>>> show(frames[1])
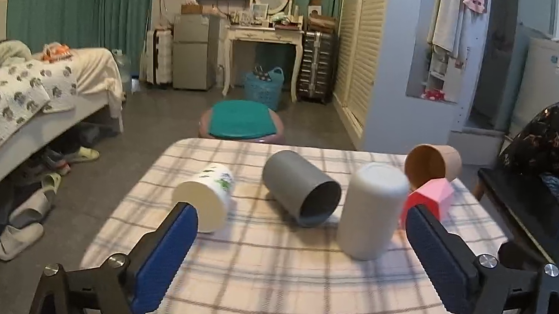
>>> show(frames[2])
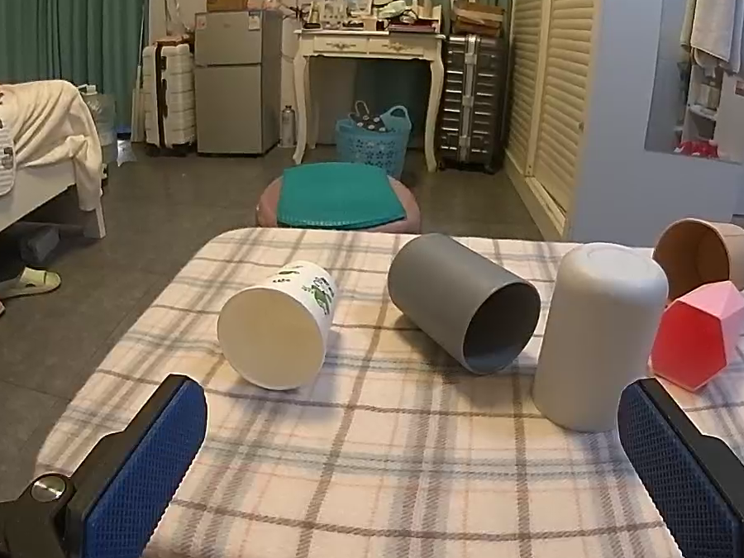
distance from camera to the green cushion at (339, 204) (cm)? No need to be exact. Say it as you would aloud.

Seventy-six centimetres.

